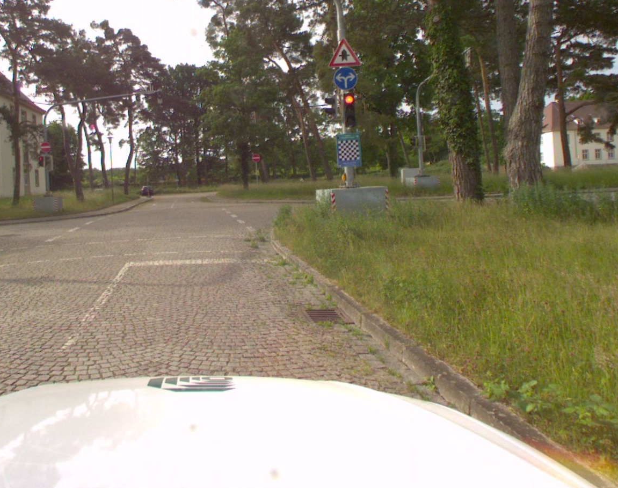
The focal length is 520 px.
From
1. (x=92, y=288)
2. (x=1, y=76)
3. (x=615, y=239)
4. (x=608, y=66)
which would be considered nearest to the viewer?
(x=92, y=288)

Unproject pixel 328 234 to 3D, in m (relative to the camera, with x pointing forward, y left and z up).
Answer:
(10.01, -0.25, 0.18)

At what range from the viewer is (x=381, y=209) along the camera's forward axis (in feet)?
38.6

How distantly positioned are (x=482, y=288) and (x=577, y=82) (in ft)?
123

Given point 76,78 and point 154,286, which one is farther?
point 76,78

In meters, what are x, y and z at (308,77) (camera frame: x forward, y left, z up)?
(40.60, 0.27, 12.82)

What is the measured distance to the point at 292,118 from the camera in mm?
76486

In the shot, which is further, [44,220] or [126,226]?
[44,220]

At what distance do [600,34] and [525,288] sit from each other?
16.4 metres

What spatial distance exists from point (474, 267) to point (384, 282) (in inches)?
36.9

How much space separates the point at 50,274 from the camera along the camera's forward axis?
8.71 m

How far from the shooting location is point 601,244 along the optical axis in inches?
318

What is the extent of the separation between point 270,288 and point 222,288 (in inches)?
26.9

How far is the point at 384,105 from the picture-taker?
43966 mm

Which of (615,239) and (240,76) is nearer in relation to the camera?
(615,239)

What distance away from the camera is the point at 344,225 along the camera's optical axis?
360 inches

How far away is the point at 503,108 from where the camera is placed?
14510 mm

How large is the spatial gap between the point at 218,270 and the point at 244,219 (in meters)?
10.9

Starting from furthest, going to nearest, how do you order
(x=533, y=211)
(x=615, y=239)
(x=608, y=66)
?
1. (x=608, y=66)
2. (x=533, y=211)
3. (x=615, y=239)

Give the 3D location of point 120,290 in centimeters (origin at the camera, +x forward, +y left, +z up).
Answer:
(725, 274, -69)

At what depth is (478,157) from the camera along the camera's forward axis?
14.9m

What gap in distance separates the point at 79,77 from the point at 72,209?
852cm

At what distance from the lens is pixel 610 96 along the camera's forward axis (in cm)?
3755
